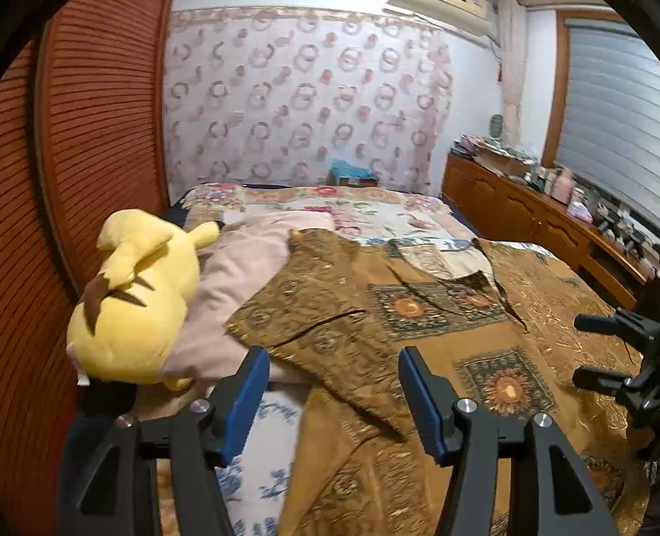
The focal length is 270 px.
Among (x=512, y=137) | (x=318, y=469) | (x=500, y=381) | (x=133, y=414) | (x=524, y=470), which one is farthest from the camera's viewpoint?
(x=512, y=137)

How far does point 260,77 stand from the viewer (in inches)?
61.59

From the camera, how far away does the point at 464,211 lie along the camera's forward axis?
2010 millimetres

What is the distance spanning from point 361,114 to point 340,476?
7.108 ft

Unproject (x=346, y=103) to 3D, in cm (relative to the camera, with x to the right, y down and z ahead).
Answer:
(11.5, -124.0, 178.8)

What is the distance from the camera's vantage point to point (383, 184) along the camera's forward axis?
2157 millimetres

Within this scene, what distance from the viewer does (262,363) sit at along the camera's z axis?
0.339ft

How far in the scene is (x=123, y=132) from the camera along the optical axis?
2.063ft

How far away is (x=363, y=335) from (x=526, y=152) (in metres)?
2.245

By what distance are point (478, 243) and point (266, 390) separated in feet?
1.417

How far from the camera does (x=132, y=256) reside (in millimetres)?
394

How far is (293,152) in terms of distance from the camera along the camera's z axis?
1943 mm

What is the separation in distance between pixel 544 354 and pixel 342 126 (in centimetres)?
203.6

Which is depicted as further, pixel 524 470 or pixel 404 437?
pixel 404 437

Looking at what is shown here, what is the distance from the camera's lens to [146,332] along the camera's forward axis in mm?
347

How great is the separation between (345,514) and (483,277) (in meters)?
0.327

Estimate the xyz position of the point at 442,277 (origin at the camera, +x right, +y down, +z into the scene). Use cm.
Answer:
(15.7, 1.2, 35.9)

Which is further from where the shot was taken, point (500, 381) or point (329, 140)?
point (329, 140)

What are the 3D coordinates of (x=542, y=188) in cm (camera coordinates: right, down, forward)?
(147.1, -57.6, 142.6)

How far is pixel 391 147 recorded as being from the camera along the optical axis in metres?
2.007

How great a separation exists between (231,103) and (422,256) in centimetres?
190.1

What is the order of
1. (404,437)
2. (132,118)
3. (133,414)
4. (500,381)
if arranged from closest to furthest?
(404,437) → (500,381) → (133,414) → (132,118)
